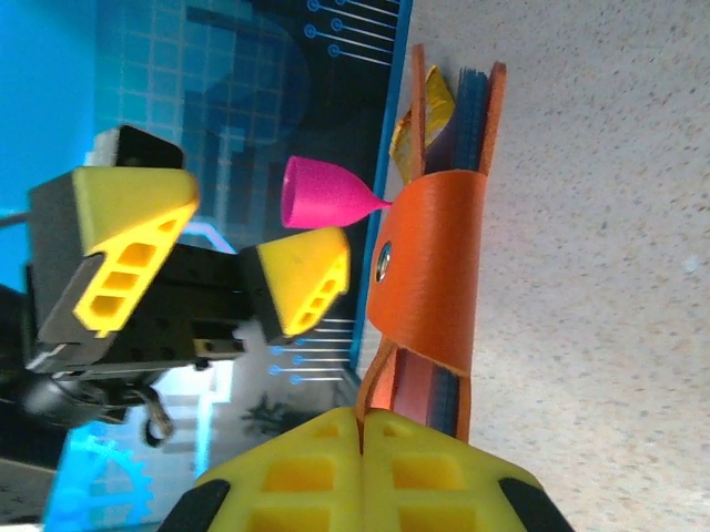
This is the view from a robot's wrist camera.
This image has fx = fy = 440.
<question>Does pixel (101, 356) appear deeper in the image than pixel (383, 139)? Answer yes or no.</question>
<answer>No.</answer>
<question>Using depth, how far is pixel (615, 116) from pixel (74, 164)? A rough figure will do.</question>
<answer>The estimated distance from pixel (74, 164) to pixel (615, 116) is 62cm.</answer>
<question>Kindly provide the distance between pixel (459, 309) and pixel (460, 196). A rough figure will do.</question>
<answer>A straight line from pixel (459, 309) to pixel (460, 196) would be 2cm long.</answer>
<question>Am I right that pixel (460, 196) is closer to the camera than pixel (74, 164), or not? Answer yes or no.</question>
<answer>Yes.</answer>
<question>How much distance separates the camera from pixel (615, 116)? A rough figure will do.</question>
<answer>The range from the camera to pixel (615, 116) is 30cm.</answer>
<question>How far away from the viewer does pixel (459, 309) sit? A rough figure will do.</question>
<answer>The camera sees pixel (459, 309) at a depth of 8cm.</answer>
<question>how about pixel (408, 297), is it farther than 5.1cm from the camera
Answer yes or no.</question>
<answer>Yes.</answer>
